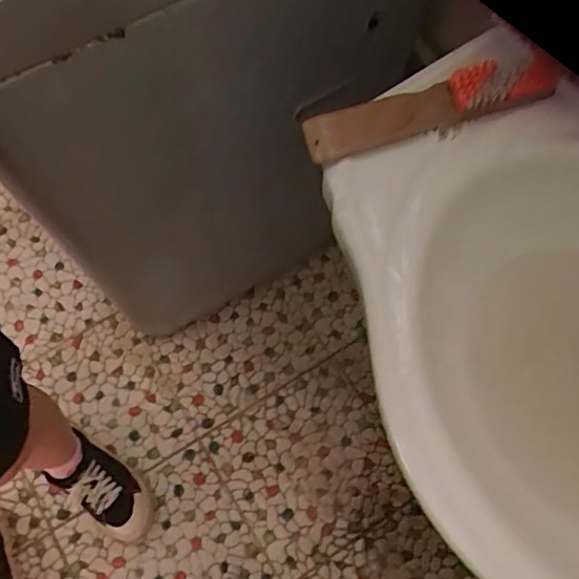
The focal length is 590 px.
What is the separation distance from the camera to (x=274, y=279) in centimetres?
115.7

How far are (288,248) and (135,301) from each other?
0.312m

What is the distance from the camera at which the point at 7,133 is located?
0.671 metres

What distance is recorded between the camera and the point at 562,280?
505mm

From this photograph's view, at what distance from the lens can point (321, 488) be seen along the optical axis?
107.2 cm

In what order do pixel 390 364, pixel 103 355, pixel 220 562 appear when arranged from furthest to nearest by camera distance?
pixel 103 355, pixel 220 562, pixel 390 364

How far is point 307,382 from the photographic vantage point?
1135 millimetres

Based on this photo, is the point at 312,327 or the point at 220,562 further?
the point at 312,327

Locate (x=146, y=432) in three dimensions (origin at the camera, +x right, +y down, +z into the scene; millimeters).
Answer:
(-266, 266, 1104)

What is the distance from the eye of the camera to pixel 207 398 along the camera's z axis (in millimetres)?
1118

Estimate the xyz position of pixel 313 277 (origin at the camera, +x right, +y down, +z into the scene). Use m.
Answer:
(0.046, -0.023, 1.155)

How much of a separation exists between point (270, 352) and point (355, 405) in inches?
7.42

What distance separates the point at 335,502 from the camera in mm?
1063

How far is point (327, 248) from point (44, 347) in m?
0.584

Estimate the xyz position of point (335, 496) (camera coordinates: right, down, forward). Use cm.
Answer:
(8.2, 37.2, 106.5)

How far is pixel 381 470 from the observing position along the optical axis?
1083 mm

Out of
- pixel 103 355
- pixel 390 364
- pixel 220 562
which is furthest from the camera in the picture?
pixel 103 355

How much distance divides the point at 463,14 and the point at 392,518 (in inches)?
32.49

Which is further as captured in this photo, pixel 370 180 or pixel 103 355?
pixel 103 355

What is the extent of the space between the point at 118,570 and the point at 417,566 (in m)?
0.524

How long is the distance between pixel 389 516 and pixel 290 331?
1.254 feet

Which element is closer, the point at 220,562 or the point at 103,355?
the point at 220,562

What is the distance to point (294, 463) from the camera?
1087 mm
